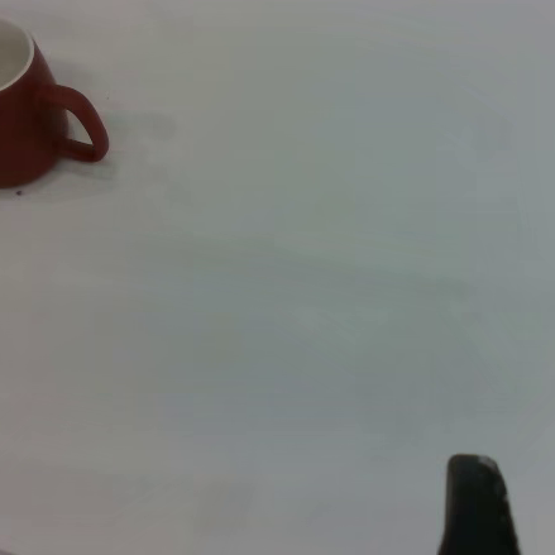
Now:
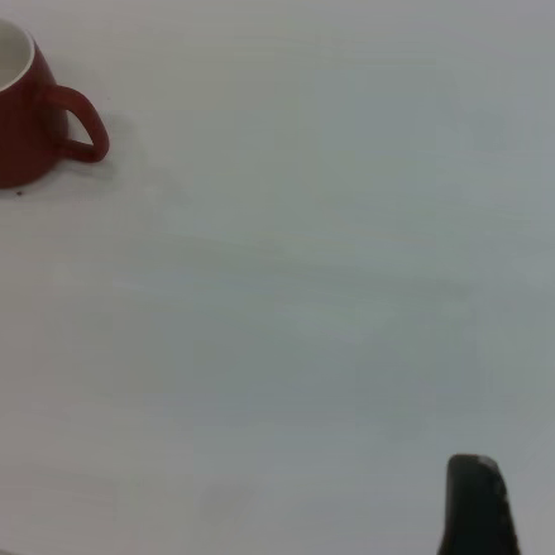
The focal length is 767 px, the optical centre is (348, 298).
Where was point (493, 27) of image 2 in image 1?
[494, 27]
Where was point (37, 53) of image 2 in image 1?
[36, 53]
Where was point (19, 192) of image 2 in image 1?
[18, 192]
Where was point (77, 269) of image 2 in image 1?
[77, 269]
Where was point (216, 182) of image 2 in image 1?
[216, 182]
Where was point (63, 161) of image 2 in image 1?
[63, 160]
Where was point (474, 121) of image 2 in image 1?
[474, 122]
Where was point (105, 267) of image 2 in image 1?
[105, 267]
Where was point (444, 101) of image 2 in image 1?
[444, 101]
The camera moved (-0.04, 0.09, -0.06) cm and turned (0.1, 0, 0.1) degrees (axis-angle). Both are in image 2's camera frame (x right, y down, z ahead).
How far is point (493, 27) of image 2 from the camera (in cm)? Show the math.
Same point in image 1: (494, 27)
Lens distortion: small
Corrected for the turn = (494, 27) rotated by (-0.1, 0, -0.1) degrees = (493, 28)
Parallax in y = 28 - 27 = 1 px, too small to triangulate
Depth by eye ≈ 68.2 cm
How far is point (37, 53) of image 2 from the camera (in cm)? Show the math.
Same point in image 1: (36, 53)
Lens distortion: small
Corrected for the turn = (36, 53) rotated by (-0.1, 0, -0.1) degrees = (36, 55)
Parallax in y = 55 - 53 = 2 px, too small to triangulate
Depth by eye ≈ 48.8 cm
